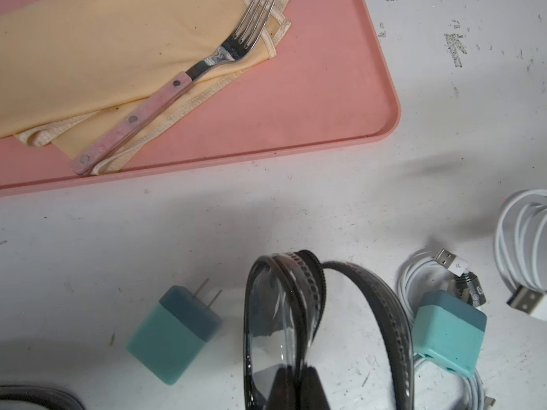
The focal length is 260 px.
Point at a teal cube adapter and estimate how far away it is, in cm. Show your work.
Pixel: (449, 324)
Opposite edges: (437, 365), (462, 300)
Size in pixels = √((462 − 437)² + (365 − 300)²) = 70 px
True size ≈ 4.8 cm
Distance = focal length × true size ÷ size in pixels = 260 × 4.8 ÷ 70 = 17.8 cm
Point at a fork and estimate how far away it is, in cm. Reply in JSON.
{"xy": [239, 43], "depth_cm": 24.9}
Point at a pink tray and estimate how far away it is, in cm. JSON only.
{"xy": [318, 98], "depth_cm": 25.8}
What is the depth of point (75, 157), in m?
0.205
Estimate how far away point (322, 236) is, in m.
0.228
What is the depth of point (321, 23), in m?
0.280
